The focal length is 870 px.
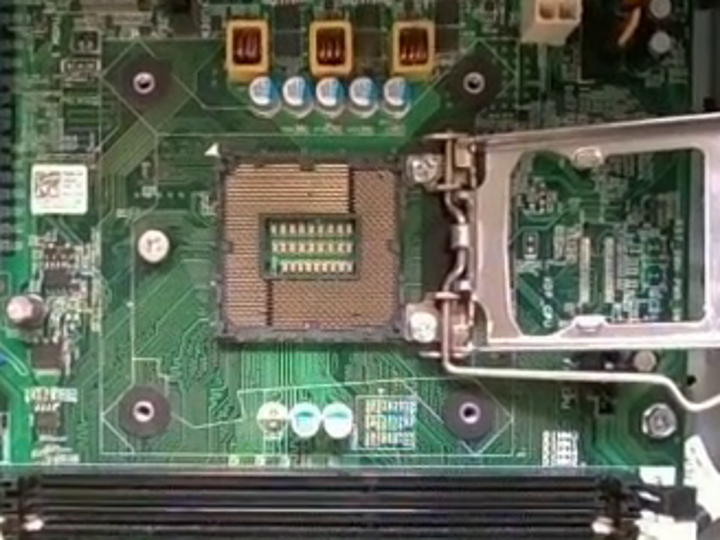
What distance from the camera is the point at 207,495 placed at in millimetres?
190

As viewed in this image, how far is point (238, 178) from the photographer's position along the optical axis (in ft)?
0.658

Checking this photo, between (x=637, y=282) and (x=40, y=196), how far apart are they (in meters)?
0.138

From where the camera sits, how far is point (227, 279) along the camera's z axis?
19.8 cm

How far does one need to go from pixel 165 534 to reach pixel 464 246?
0.093m

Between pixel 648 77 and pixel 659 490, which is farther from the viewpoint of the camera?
pixel 648 77

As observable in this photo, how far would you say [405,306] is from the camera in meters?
0.200

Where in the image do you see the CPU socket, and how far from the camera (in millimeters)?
[317,244], 200 millimeters

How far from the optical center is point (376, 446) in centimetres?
19.8

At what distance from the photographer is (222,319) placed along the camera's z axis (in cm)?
19.6

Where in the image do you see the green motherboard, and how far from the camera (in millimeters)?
(121, 350), 196 millimeters

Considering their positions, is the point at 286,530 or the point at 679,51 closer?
the point at 286,530

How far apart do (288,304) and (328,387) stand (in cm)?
2.1

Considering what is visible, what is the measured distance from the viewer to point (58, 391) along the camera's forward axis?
0.636 feet

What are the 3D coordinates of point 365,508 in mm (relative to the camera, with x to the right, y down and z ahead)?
(1, 54, 193)

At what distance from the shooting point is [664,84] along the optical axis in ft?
0.689

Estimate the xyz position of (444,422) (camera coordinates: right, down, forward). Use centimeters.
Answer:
(1.9, 3.5, 20.0)

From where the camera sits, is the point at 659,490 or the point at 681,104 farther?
the point at 681,104

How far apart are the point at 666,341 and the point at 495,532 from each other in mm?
56
